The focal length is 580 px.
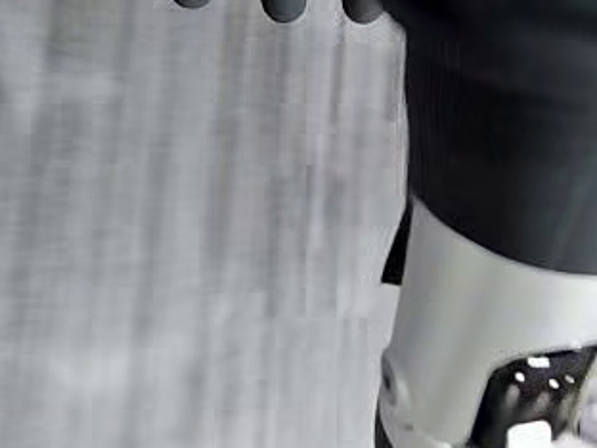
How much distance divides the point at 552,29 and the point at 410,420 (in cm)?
9.6

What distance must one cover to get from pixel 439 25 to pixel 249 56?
66.2 cm

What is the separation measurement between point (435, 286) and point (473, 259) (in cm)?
1.4

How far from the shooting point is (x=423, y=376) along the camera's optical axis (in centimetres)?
11.9

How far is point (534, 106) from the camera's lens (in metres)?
0.068

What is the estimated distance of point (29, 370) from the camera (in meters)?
0.616

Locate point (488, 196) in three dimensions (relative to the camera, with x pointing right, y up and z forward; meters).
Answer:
(0.027, 0.004, 0.080)

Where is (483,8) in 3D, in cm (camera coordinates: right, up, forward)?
(2.1, 2.4, 6.1)

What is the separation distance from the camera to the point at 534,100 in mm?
67

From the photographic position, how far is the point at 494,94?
2.75 inches

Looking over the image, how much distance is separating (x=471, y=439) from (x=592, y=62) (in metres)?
0.088

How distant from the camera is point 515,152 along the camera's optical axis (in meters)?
0.074

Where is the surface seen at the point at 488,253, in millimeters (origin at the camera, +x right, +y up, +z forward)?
(29, -4, 87)

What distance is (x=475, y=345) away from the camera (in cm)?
10.2

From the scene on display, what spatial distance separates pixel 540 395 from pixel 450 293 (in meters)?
0.028

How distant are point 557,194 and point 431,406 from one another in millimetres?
64

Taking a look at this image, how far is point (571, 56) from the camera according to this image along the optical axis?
0.058 meters

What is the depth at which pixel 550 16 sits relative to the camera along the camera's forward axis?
0.184 ft
